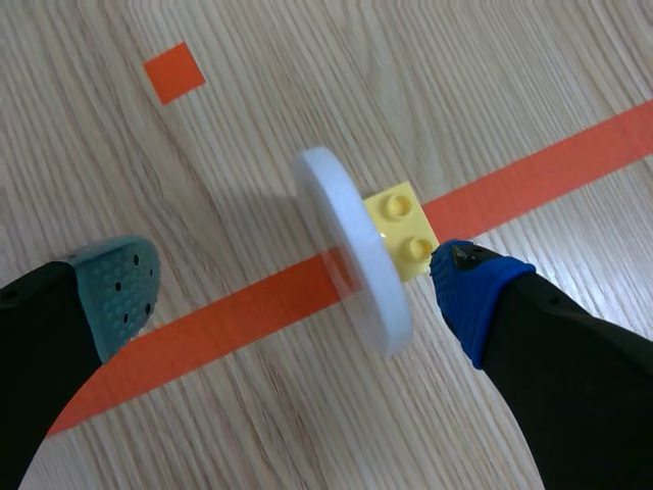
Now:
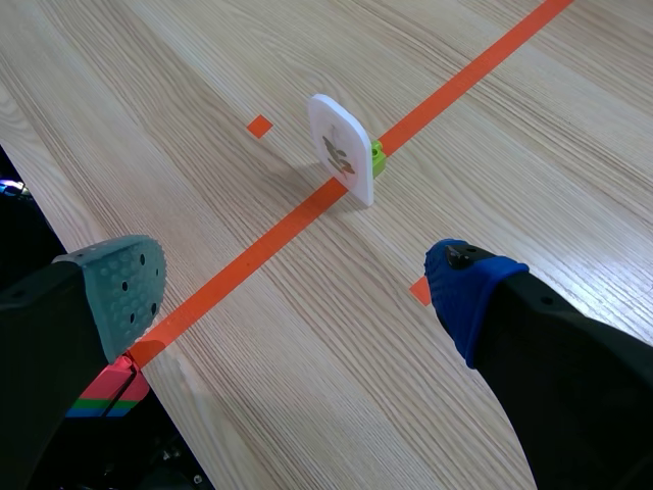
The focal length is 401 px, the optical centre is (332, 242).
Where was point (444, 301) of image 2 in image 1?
on the gripper
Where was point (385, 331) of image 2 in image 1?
out of view
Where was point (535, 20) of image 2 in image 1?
out of view
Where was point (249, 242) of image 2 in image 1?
hidden
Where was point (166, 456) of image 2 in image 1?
out of view
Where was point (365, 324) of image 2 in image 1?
out of view
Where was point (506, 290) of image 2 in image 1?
on the gripper
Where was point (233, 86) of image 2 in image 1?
out of view
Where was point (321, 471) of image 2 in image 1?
out of view
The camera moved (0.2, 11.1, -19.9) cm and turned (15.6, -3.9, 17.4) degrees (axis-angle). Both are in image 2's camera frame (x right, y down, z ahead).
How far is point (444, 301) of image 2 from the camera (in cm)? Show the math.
Match in image 1: it moves with the camera, so can't triangulate
Depth ≈ 11.2 cm
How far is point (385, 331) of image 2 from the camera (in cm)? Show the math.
Match in image 1: out of view, so can't triangulate
Depth ≈ 30.3 cm
